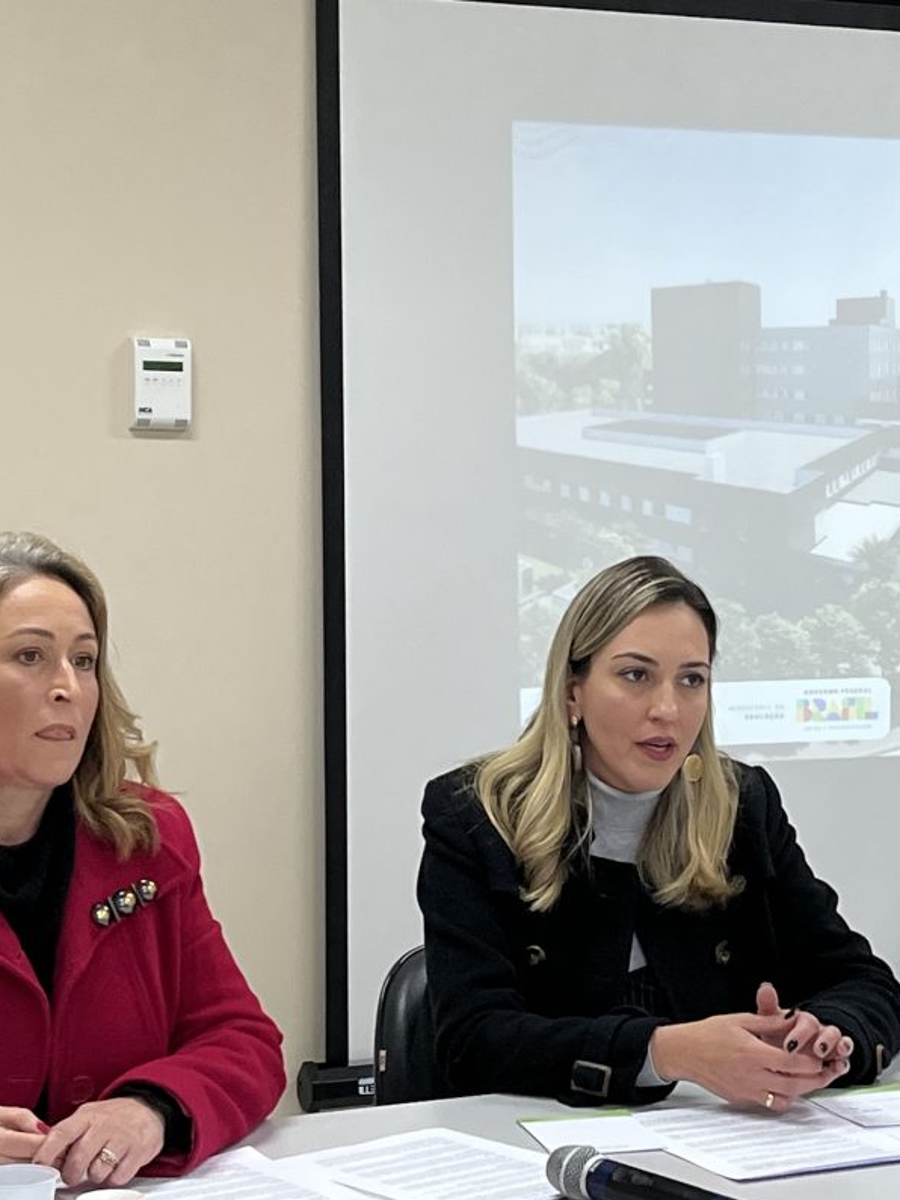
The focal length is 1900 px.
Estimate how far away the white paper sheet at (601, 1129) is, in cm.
196.9
